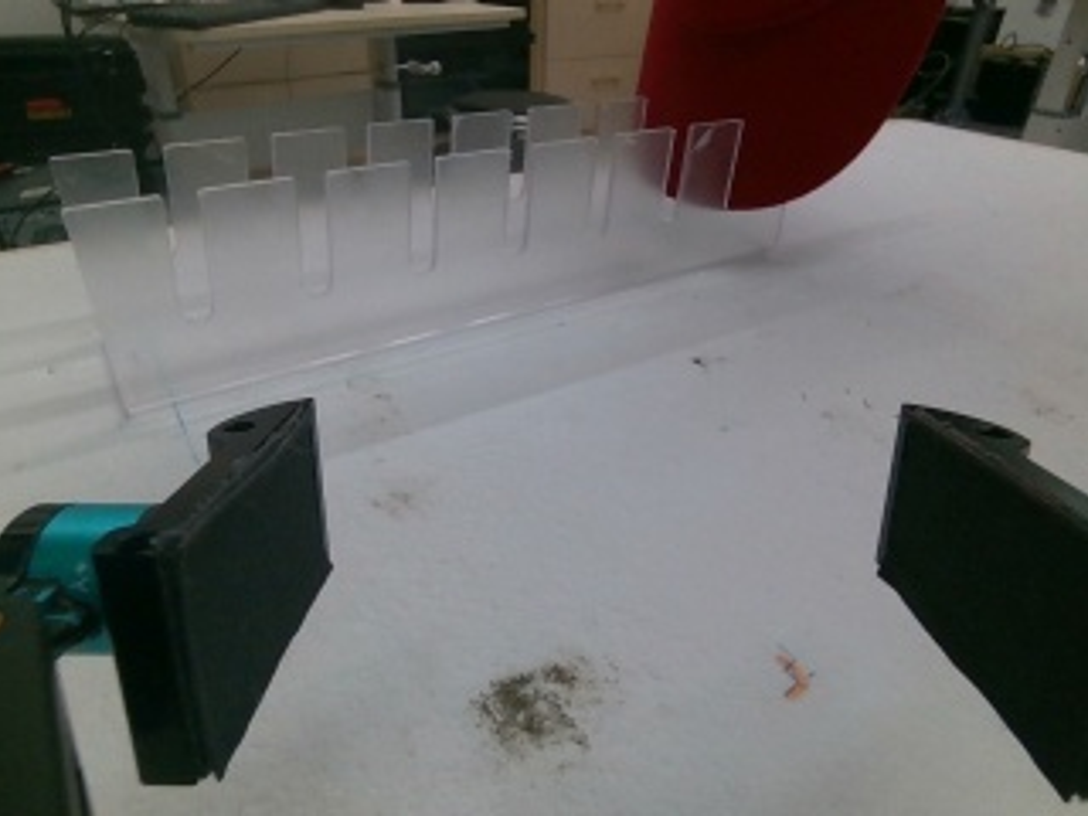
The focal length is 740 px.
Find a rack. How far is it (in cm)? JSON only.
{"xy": [402, 219], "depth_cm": 25.6}
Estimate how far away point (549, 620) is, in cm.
16.6
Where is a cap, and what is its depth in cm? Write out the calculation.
Position in the image: (787, 93)
Edge pixels: (640, 105), (895, 105)
Apparent size = 895 - 640 = 255 px
Real size ≈ 10.7 cm
Distance = focal length × real size / apparent size = 740 × 10.7 / 255 = 31.1 cm
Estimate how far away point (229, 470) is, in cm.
8.1
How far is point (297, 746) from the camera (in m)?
0.138
